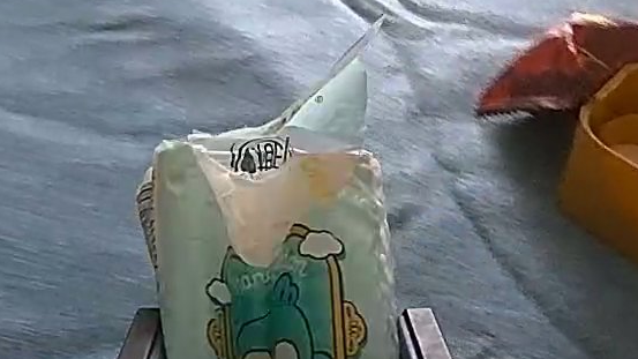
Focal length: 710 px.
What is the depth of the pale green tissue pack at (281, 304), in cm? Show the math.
True span ≈ 3.8 cm
Edges: (160, 315), (394, 294)
Span in the image = sqrt((394 - 160)^2 + (315 - 294)^2) = 235 px
Distance = focal length * true span / span in the image = 710 * 3.8 / 235 = 11.5 cm
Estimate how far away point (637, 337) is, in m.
0.175
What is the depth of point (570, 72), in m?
0.224
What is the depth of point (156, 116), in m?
0.240
